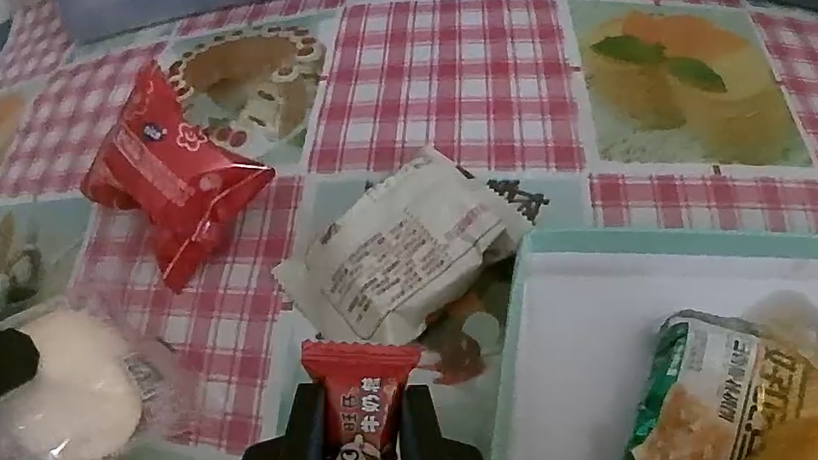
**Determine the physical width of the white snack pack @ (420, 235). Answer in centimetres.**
About 5.1 centimetres

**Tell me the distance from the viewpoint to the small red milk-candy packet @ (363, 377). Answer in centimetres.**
About 11.8 centimetres

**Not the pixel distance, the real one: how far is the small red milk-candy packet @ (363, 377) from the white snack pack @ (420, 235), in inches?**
About 3.2 inches

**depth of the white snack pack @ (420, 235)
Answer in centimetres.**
About 18.7 centimetres

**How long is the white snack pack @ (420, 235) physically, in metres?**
About 0.084 metres

